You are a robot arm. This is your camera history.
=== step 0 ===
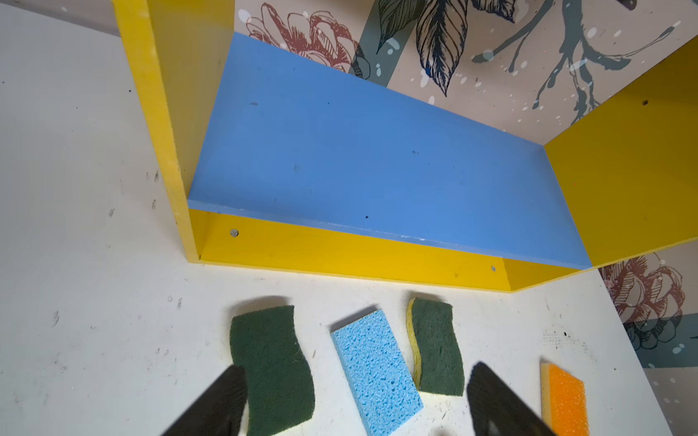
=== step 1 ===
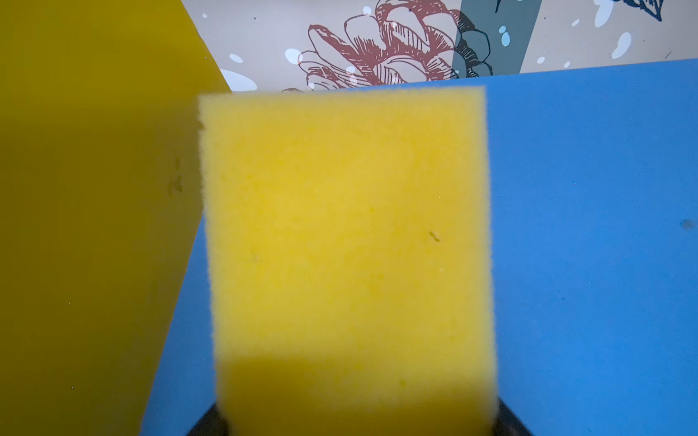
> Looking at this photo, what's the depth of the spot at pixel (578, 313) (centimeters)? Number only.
10.3
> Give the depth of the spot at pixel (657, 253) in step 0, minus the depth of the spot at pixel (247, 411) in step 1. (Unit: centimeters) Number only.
51.8
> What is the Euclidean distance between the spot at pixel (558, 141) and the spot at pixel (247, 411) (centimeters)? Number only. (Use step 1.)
16.5
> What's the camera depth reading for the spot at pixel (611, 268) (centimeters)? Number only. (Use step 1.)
10.8
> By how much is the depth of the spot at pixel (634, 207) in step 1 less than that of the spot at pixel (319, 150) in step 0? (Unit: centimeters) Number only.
16.4
